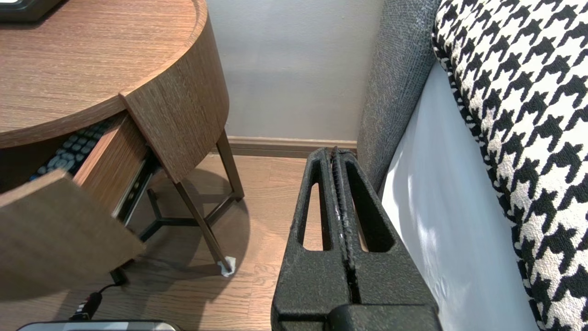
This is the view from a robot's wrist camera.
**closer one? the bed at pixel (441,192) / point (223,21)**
the bed at pixel (441,192)

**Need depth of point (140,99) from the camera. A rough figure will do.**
29 cm

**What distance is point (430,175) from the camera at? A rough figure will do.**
30 cm

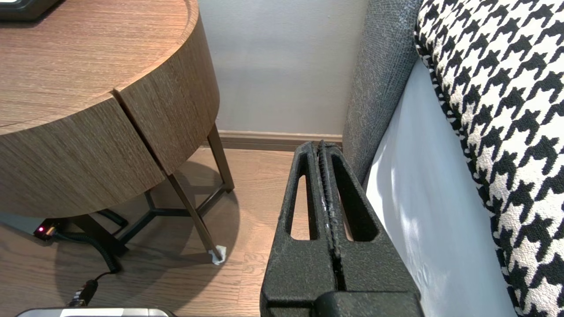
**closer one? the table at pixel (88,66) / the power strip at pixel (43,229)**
the table

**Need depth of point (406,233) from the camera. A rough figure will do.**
31 cm

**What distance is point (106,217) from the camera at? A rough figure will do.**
84 cm

